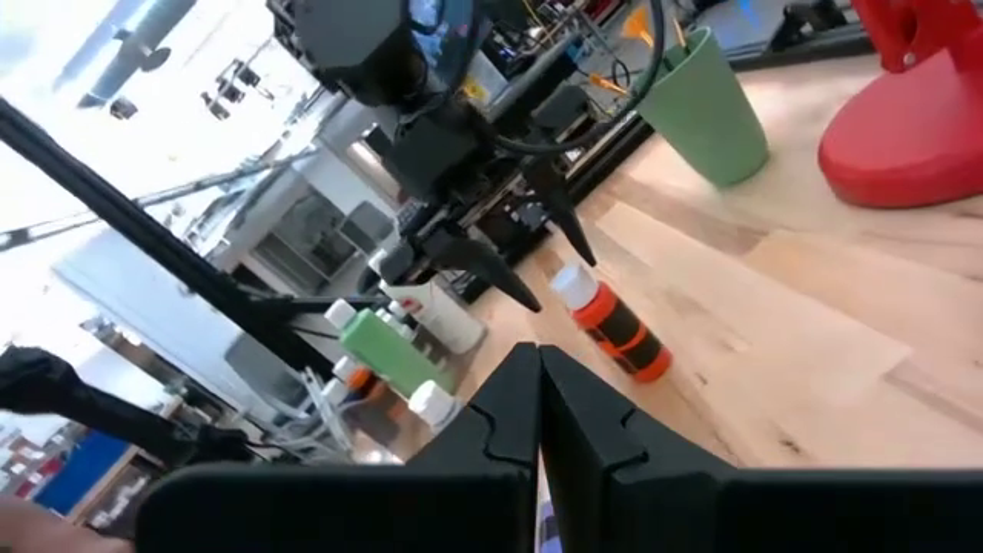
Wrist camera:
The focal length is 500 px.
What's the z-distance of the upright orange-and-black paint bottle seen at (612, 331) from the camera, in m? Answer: It's 0.336 meters away.
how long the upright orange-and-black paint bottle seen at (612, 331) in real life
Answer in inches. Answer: Looks like 4.0 inches.
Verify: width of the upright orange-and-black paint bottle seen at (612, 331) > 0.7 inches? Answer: yep
